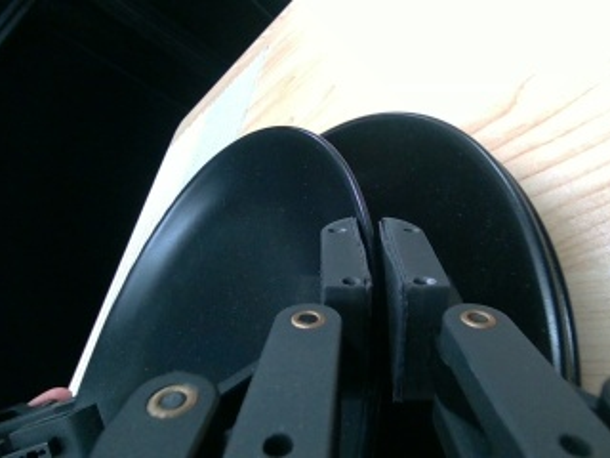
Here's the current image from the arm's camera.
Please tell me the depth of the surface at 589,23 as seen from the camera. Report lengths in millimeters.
147
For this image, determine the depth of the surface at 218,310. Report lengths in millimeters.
203
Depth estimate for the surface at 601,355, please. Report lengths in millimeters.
102
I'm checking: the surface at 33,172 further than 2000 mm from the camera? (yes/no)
No
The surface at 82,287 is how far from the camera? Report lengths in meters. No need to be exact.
1.10
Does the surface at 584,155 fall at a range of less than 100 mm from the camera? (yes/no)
No
